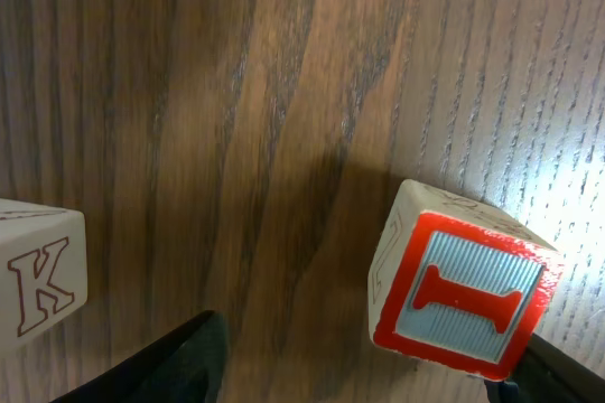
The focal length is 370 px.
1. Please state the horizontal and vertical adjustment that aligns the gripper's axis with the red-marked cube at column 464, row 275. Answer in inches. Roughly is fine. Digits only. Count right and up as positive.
[+1, +1]
